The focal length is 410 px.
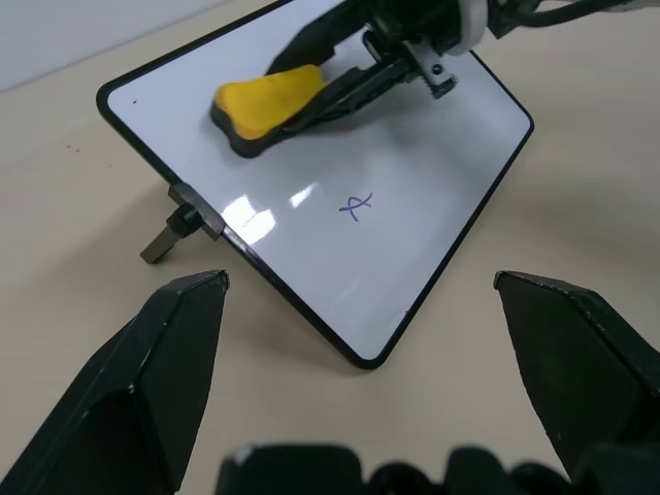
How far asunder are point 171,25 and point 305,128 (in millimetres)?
374

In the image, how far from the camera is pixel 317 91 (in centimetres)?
23.2

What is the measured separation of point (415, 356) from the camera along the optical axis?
22.4 centimetres

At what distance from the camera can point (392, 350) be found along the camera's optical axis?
0.226 meters

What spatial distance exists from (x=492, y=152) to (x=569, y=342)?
26.9 cm

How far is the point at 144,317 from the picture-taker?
7.0 centimetres

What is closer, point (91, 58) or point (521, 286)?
point (521, 286)

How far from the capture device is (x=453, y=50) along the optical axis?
0.236m

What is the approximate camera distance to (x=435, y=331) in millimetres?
233

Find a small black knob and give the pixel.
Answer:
(169, 236)

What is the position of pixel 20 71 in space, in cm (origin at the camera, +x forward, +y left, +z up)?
(38.7, 29.9, 17.2)

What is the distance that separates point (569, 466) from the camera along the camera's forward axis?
7.3cm

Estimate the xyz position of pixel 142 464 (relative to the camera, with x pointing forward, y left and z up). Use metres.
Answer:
(0.064, 0.030, -0.034)

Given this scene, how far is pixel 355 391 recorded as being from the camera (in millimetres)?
212

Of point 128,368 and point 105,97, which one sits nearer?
point 128,368

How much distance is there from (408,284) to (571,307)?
16.5 centimetres

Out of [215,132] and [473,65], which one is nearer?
[215,132]

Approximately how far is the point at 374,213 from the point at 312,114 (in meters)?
0.067
